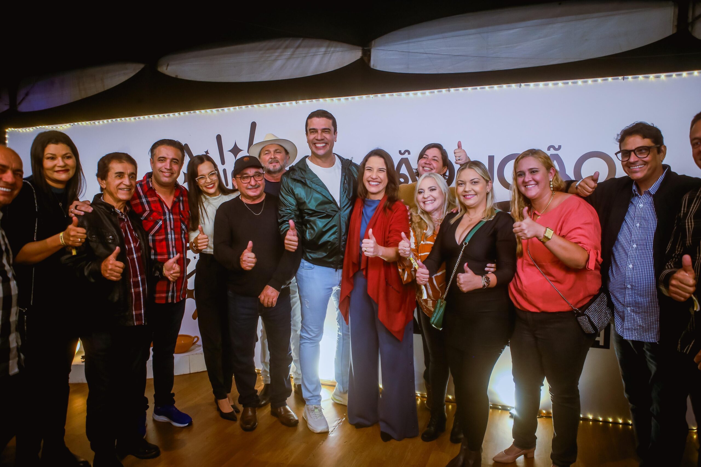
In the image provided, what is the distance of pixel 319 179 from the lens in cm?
257

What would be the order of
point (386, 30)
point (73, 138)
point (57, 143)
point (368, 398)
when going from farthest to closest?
1. point (73, 138)
2. point (386, 30)
3. point (368, 398)
4. point (57, 143)

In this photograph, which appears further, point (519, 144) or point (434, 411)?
point (519, 144)

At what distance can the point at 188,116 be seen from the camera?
12.6 feet

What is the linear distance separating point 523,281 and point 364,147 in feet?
6.10

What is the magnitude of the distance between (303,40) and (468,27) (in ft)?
4.66

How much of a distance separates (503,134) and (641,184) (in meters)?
1.15

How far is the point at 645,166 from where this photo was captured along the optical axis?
1.92 meters

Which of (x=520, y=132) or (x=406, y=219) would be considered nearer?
(x=406, y=219)

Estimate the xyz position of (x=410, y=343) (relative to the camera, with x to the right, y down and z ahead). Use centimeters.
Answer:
(37, 69, 239)

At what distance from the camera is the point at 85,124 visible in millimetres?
4227

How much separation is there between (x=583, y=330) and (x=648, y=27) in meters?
2.28

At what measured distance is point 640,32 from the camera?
271cm

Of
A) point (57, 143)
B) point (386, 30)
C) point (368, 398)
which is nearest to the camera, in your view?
point (57, 143)

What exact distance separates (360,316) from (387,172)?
3.05 ft

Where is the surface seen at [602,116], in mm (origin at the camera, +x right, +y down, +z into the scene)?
(1801, -834, 2754)

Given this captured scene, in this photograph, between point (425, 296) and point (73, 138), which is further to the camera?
point (73, 138)

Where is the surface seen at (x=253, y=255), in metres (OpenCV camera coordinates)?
(-0.61, 0.14, 2.43)

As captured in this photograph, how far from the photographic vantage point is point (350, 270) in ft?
8.07

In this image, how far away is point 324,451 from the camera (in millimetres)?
2359

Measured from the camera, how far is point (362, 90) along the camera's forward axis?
3.43 m

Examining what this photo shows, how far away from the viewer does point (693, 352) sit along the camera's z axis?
166 centimetres

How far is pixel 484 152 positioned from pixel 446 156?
0.38m
